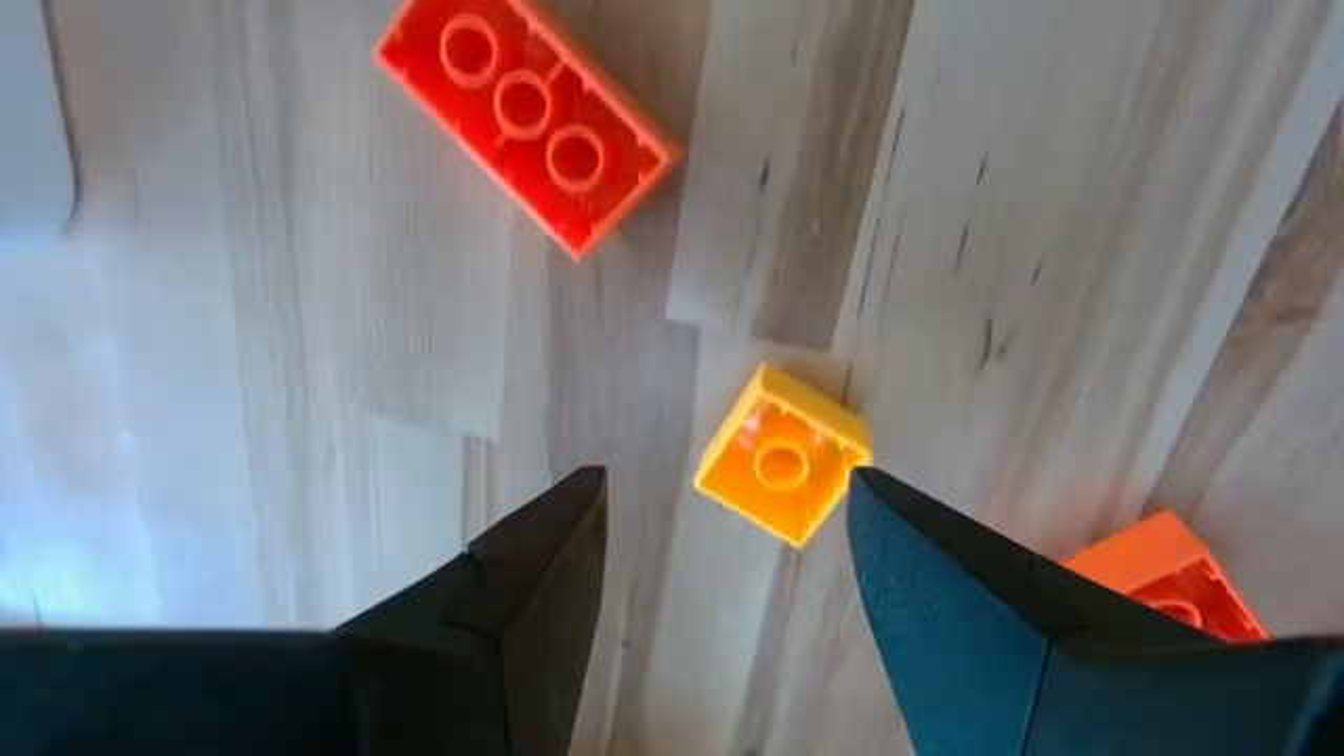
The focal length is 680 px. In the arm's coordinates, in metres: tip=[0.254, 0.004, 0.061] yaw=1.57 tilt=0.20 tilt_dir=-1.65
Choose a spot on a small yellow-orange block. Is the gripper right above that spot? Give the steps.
Small yellow-orange block: pixel (782, 454)
Where the gripper would land: (769, 383)
Offset right in the image ≈ 0.004 m
Offset up in the image ≈ -0.018 m
Image right, in the arm's axes = (cos(yaw), sin(yaw)) = (cos(1.57), sin(1.57)) = (0.001, 1.000)
Image up, in the arm's axes = (-sin(yaw), cos(yaw)) = (-1.000, 0.001)
Move = offset right × image right + offset up × image up = 0.004 × (0.001, 1.000) + (-0.018) × (-1.000, 0.001) = (0.018, 0.004) m
Goal = tip + move = (0.254, 0.004) + (0.018, 0.004) = (0.272, 0.008) m
Length of the move = √(0.018² + 0.004²) = 0.018 m
Lined up (within 0.02 m)? 0.018 < 0.02, so yes
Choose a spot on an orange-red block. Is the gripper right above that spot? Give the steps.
Orange-red block: pixel (532, 122)
Where the gripper would land: (769, 383)
Offset right in the image ≈ -0.053 m
Offset up in the image ≈ 0.060 m
Image right, in the arm's axes = (cos(yaw), sin(yaw)) = (cos(1.57), sin(1.57)) = (0.001, 1.000)
Image up, in the arm's axes = (-sin(yaw), cos(yaw)) = (-1.000, 0.001)
Move = offset right × image right + offset up × image up = -0.053 × (0.001, 1.000) + 0.060 × (-1.000, 0.001) = (-0.060, -0.053) m
Goal = tip + move = (0.254, 0.004) + (-0.060, -0.053) = (0.194, -0.049) m
Length of the move = √((-0.060)² + (-0.053)²) = 0.080 m
Lined up (within 0.02 m)? 0.080 ≥ 0.02, so no
